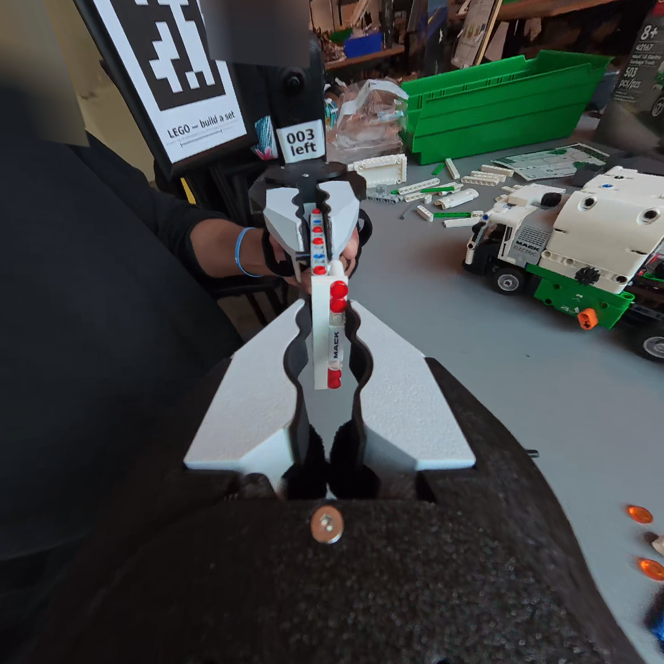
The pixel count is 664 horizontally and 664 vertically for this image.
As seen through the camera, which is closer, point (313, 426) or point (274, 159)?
point (313, 426)

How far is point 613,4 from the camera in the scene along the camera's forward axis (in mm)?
2375

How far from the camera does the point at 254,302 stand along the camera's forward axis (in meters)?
1.13

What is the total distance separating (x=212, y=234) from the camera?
1.346 feet

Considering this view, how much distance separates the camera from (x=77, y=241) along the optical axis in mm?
261

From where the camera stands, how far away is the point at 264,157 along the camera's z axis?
942 millimetres

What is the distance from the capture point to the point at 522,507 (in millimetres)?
55

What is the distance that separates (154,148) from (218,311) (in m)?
0.30

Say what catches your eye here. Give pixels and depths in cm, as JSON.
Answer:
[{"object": "green bin", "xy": [499, 104], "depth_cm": 45.6}, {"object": "dark box", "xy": [639, 64], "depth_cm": 38.7}, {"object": "white handle label", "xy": [303, 141], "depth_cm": 24.4}, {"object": "toy truck", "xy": [526, 248], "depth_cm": 23.2}]

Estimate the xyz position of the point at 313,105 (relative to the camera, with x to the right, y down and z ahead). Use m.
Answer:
(-0.014, -0.180, 0.222)

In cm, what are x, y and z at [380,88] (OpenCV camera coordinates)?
(9.3, -46.8, 53.4)

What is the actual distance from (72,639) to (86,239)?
13.13 inches

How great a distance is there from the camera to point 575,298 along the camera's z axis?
0.723 feet

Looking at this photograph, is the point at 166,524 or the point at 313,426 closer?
the point at 166,524

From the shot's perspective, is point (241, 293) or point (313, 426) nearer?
point (313, 426)

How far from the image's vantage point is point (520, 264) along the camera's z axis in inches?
9.51

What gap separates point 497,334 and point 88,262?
381 millimetres

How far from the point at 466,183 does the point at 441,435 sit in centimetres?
50.2
